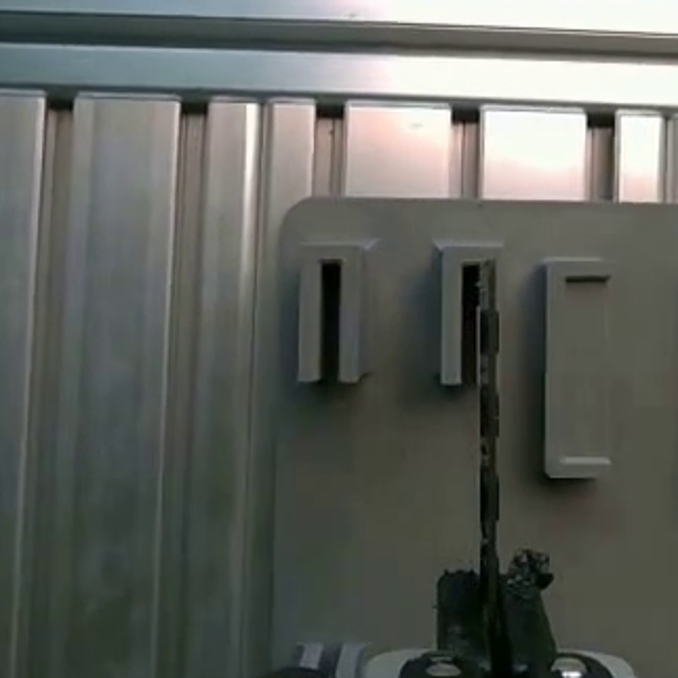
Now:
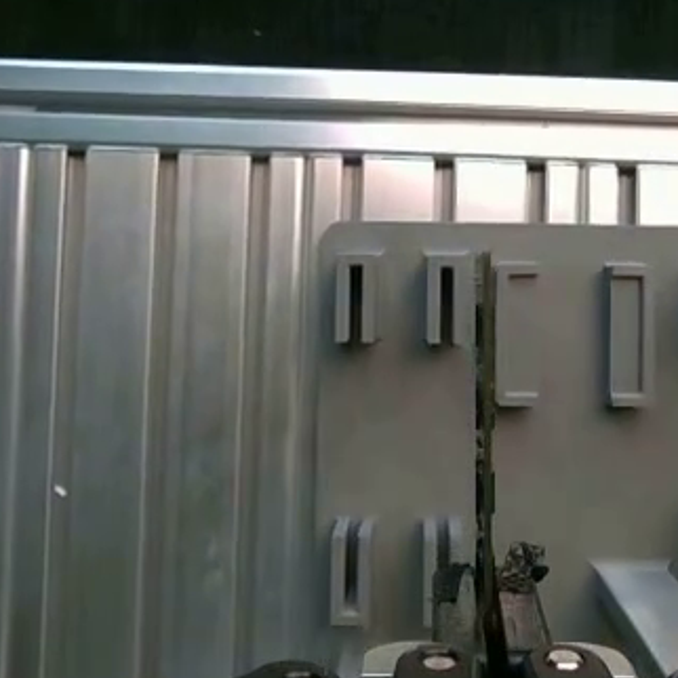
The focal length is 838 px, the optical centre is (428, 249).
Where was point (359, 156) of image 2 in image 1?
[340, 103]
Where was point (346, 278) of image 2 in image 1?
[316, 282]
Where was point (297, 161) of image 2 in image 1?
[249, 109]
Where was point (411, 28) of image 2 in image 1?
hidden
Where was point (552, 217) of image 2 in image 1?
[624, 194]
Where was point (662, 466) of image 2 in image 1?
out of view
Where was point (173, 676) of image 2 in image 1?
out of view
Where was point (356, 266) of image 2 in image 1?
[332, 263]
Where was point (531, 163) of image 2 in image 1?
[594, 113]
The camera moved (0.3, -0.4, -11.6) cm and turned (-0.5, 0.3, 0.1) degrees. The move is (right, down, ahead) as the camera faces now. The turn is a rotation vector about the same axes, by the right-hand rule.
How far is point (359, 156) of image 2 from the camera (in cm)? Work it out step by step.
Same point in image 1: (340, 103)
Lens distortion: small
With the camera's turn undone = (340, 103) rotated by (0.5, -0.3, -0.1) degrees = (335, 96)
Shift in y = 96 - 156 = -60 px
Pixels from centre = 96 - 249 = -153 px
Depth = (focal length × move down - pixels from centre × move ahead) / shift = (838 × (-0.4) - (-153) × (-11.6)) / (-60) = (-335.2 - 1774.8) / (-60) = -2110 / (-60) = 35.2 cm
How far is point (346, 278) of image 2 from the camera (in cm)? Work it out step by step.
Same point in image 1: (316, 282)
Lens distortion: small
With the camera's turn undone = (316, 282) rotated by (0.5, -0.3, -0.1) degrees = (312, 275)
Shift in x = 312 - 346 = -34 px
Pixels from centre = 312 - 428 = -116 px
Depth = (focal length × move right - pixels from centre × move ahead) / shift = (838 × 0.3 - (-116) × (-11.6)) / (-34) = (251.4 - 1345.6) / (-34) = -1094.2 / (-34) = 32.2 cm
